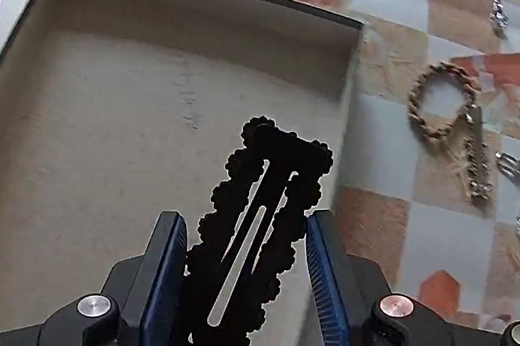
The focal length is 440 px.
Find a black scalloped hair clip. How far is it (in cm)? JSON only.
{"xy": [255, 222], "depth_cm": 12.4}
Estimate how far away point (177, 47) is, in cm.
28.0
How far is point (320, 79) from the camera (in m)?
0.279
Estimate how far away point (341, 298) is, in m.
0.078
